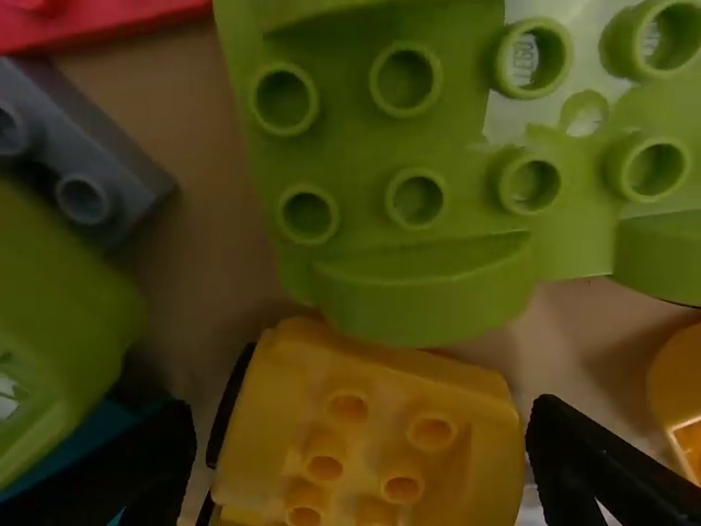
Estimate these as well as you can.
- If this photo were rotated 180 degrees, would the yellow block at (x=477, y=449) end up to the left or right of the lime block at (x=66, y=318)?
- Left
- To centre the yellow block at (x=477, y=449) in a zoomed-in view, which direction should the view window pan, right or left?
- Right
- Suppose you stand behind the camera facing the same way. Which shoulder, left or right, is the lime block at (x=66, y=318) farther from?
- Right
